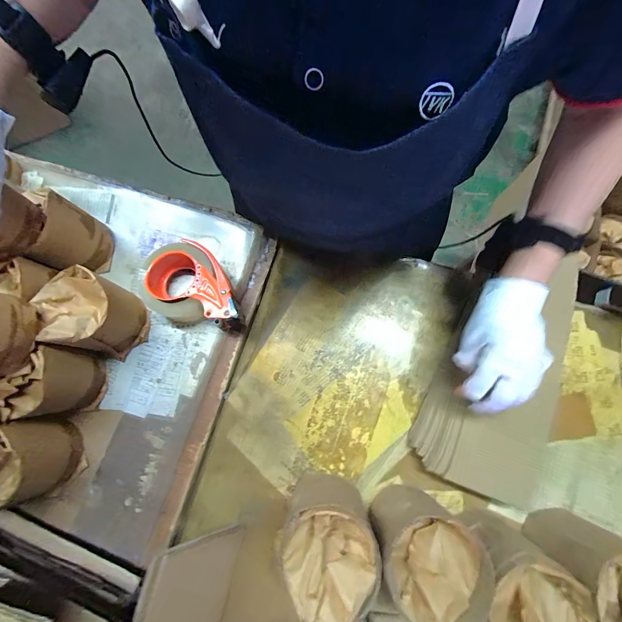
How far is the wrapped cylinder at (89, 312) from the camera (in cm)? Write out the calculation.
Opposite edges: (29, 301), (149, 327)
Actual size ≈ 17.9 cm
Apparent size = √((149 − 29)² + (327 − 301)²) = 123 px
Focal length ≈ 300 px
Depth = focal length × actual size ÷ apparent size = 300 × 17.9 ÷ 123 = 43.7 cm
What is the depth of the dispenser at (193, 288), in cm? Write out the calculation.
Opposite edges: (142, 285), (231, 285)
Actual size ≈ 14.0 cm
Apparent size = 231 − 142 = 89 px
Depth = focal length × actual size ÷ apparent size = 300 × 14.0 ÷ 89 = 47.2 cm
